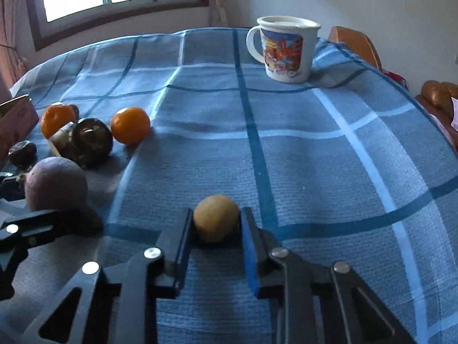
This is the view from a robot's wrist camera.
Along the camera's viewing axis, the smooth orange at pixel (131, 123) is 17.0cm out.
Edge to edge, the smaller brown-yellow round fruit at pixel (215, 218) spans 2.6cm.
